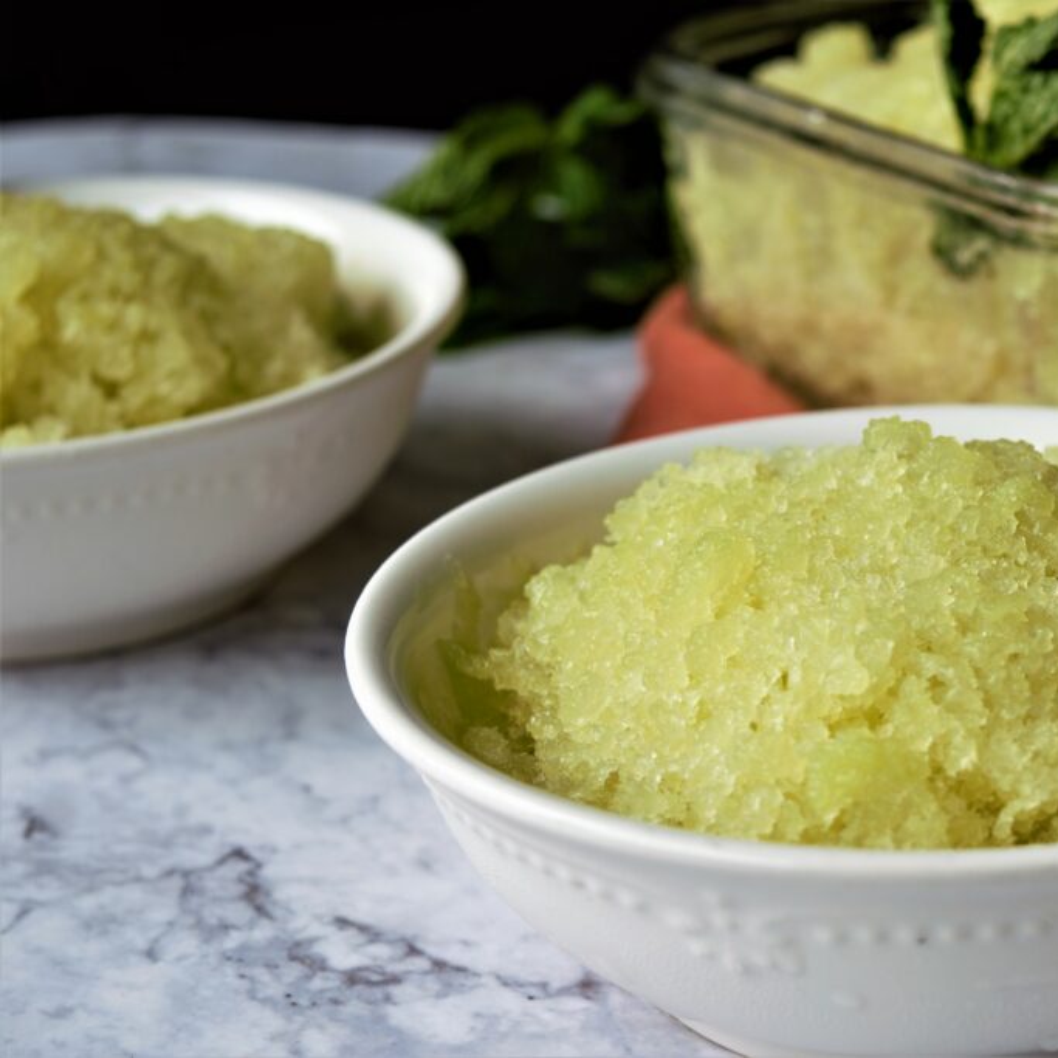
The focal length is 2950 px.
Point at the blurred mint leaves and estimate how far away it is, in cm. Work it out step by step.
Position in the image: (550, 214)
Edge pixels: (395, 208), (665, 211)
Size in the image = √((665 − 395)² + (211 − 208)²) = 270 px
Real size ≈ 5.8 cm
Depth = focal length × real size / size in the image = 2950 × 5.8 / 270 = 63.4 cm
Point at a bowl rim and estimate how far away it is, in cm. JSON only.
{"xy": [902, 865], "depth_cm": 31.8}
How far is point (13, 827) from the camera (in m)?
0.428
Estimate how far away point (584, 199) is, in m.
0.627
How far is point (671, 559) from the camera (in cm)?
37.1
